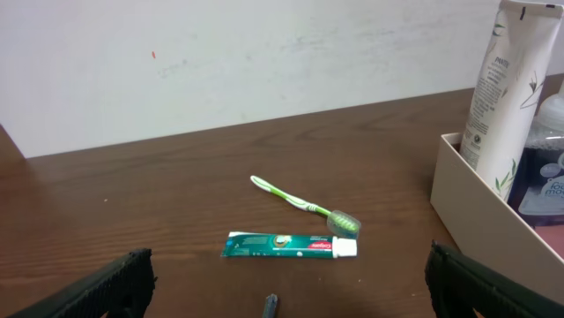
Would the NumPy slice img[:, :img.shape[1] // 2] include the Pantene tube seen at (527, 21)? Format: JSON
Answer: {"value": "no"}
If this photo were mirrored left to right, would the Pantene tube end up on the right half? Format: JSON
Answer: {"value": "no"}
